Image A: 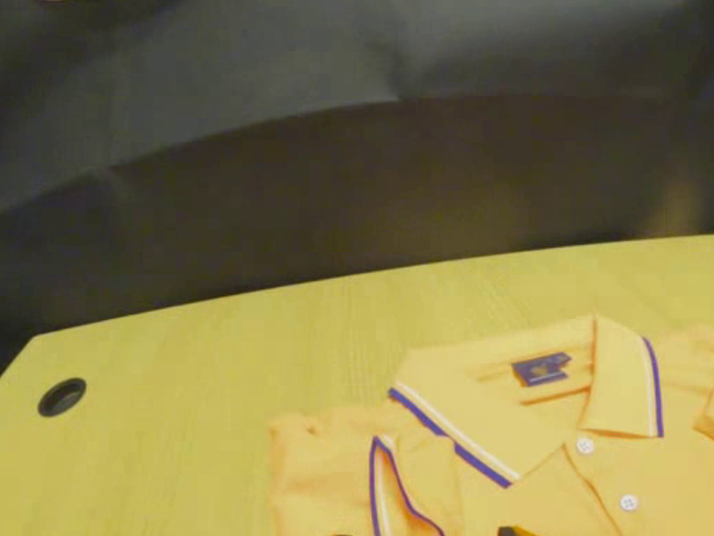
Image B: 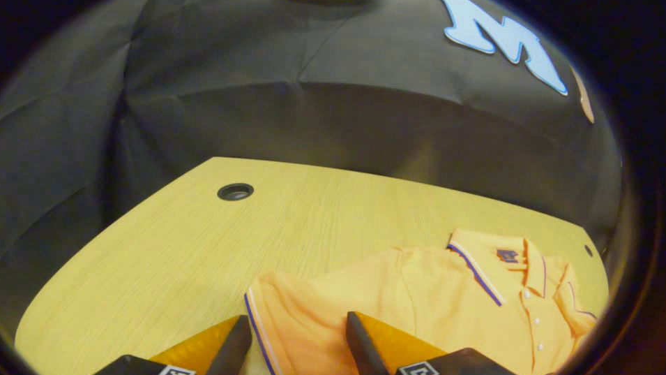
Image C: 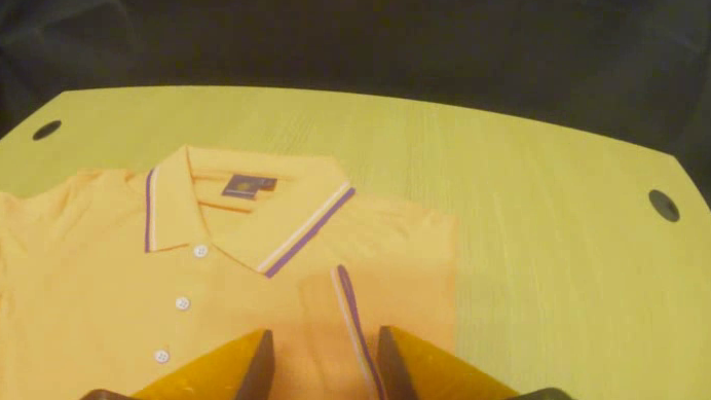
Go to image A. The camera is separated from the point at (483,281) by 40 cm.
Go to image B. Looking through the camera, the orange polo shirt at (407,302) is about 16 cm away.
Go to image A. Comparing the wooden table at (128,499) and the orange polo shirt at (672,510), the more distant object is the wooden table.
